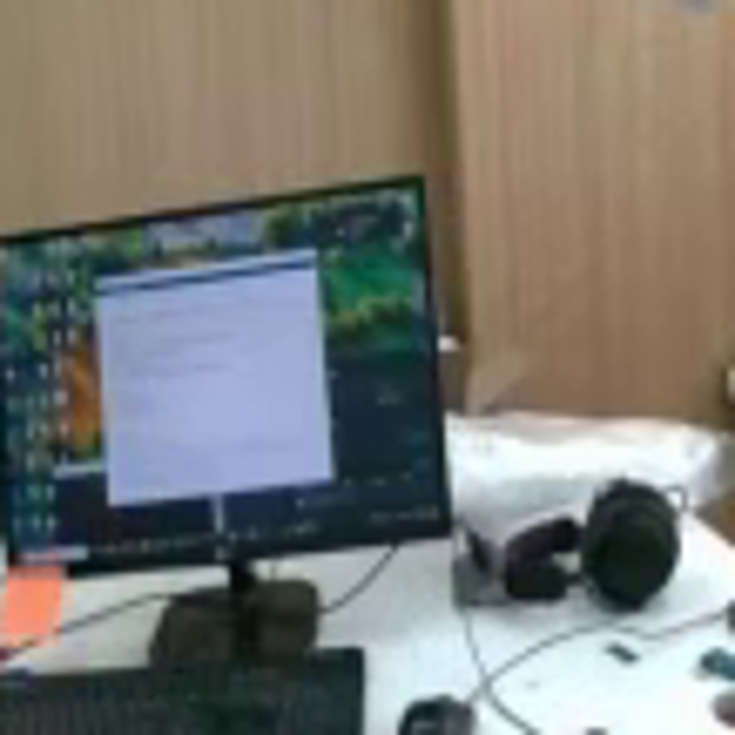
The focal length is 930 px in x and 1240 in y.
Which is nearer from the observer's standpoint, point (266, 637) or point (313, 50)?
point (266, 637)

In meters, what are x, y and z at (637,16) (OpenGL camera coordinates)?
(0.774, 0.763, -2.652)

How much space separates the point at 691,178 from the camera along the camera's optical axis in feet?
8.961

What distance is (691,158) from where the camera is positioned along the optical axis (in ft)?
8.944

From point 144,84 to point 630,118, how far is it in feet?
4.638

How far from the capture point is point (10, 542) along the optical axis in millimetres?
1118

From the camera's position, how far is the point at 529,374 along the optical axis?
2.682m

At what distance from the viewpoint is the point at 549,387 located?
2.697 metres

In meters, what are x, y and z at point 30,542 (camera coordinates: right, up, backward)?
(-0.411, -0.160, -1.117)

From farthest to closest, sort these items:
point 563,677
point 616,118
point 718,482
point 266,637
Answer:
point 616,118 > point 718,482 > point 266,637 > point 563,677

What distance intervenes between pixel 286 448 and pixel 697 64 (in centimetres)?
206.1

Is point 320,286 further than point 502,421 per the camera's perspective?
No

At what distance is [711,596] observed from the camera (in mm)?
1103

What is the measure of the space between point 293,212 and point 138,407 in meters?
0.258

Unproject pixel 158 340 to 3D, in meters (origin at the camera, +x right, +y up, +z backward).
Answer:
(-0.253, 0.025, -1.105)

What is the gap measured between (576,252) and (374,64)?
0.726 m

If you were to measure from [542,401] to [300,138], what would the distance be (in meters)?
0.914

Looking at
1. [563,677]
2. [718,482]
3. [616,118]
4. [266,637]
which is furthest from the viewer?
[616,118]

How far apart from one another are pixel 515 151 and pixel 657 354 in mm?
616

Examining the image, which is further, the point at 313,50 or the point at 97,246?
the point at 313,50

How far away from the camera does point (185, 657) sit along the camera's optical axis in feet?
3.537

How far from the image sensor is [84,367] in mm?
1109

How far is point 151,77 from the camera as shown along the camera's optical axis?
2651mm
